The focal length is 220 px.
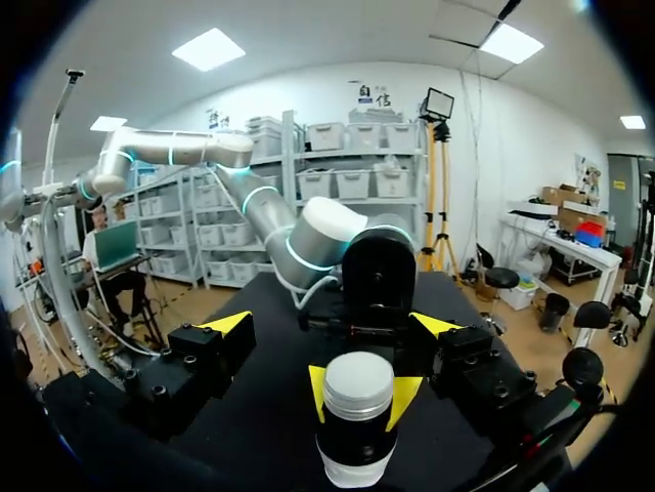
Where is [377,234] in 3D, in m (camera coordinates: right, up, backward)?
(0.039, 0.007, -0.184)

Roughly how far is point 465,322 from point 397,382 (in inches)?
15.64

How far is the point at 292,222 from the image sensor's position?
16.83 inches

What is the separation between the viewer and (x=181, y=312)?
1616mm

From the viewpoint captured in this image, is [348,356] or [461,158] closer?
[348,356]

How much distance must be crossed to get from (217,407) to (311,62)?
2820 millimetres

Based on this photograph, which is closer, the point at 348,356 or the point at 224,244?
the point at 348,356

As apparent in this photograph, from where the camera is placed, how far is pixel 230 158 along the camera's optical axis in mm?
498

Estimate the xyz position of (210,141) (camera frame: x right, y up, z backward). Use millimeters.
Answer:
(-324, 267, -460)

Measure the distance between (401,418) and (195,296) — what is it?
2349 millimetres

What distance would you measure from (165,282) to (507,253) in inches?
177.94

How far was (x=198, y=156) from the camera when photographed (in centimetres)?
45.9

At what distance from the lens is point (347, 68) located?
187.1cm

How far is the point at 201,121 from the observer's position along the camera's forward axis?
228.5 centimetres

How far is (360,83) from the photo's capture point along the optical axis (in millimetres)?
1913

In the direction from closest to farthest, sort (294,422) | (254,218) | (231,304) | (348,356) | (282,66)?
(348,356) < (294,422) < (254,218) < (231,304) < (282,66)

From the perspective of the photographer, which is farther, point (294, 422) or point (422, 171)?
point (422, 171)

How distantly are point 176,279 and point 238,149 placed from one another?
99.67 inches

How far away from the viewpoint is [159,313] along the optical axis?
5.071 feet

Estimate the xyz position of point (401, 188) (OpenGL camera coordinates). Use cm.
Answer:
(56.7, 44.9, -167.2)

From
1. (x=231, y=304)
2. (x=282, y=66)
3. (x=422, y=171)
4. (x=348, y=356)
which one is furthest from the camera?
(x=282, y=66)

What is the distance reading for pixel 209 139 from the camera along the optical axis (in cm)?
46.0

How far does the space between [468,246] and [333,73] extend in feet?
8.305
